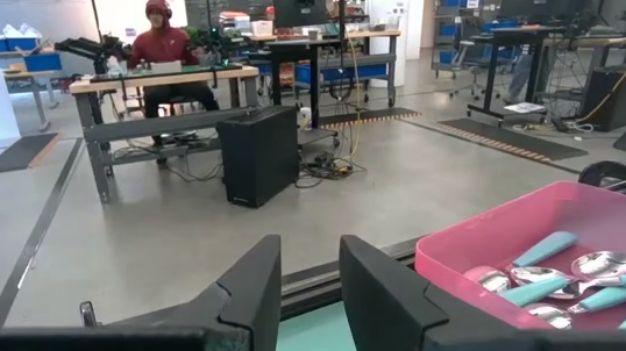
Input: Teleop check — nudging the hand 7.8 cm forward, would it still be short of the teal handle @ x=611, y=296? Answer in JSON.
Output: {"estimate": true}
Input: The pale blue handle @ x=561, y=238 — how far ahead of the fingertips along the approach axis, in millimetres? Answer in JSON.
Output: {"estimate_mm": 270}
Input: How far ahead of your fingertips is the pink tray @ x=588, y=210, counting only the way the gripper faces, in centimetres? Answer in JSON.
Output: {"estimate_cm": 27}
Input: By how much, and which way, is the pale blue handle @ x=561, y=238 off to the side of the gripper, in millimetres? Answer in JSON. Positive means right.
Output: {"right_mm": 302}
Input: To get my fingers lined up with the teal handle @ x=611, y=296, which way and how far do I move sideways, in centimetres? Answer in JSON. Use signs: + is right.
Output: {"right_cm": 28}
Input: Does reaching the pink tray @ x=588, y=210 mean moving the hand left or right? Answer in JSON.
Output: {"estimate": "right"}
